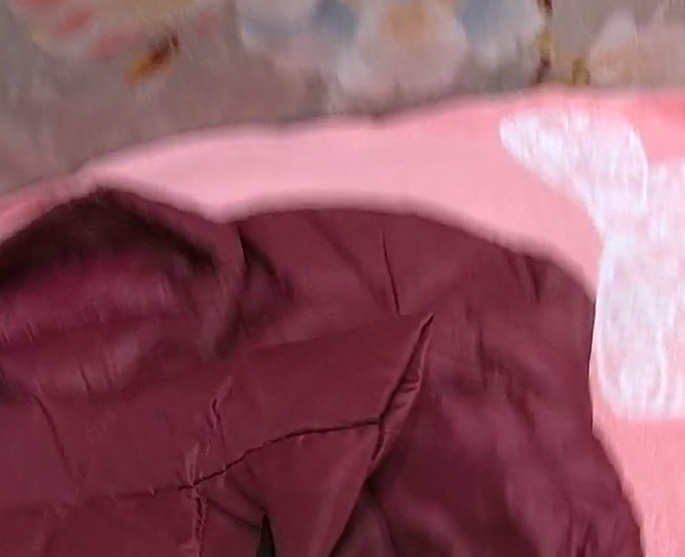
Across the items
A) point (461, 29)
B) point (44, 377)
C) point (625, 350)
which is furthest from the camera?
point (461, 29)

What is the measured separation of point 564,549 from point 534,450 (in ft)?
0.11

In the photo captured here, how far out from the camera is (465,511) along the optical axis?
0.502 ft

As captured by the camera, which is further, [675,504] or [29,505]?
[29,505]

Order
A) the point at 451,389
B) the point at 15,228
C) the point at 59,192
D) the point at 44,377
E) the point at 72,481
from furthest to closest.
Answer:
the point at 59,192 → the point at 15,228 → the point at 44,377 → the point at 72,481 → the point at 451,389

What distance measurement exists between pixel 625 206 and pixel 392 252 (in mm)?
165

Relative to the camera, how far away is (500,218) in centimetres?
31.1

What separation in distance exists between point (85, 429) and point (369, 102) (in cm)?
31.7

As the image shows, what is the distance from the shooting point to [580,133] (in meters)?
0.38

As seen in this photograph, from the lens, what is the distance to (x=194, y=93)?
394mm

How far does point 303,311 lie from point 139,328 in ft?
0.30

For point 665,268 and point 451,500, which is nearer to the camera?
point 451,500

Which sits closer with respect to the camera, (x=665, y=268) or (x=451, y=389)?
(x=451, y=389)

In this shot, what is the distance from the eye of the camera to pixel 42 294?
30.5 cm

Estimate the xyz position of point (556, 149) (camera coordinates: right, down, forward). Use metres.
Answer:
(0.151, -0.096, 0.366)

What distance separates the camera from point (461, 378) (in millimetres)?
183

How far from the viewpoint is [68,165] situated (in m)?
0.42

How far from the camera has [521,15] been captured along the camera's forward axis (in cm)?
36.6

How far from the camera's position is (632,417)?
0.20m

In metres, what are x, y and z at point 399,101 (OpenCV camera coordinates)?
(0.046, -0.141, 0.422)

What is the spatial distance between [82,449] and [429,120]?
0.33m

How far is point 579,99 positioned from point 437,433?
342 mm

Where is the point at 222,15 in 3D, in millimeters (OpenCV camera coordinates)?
(-76, -185, 346)
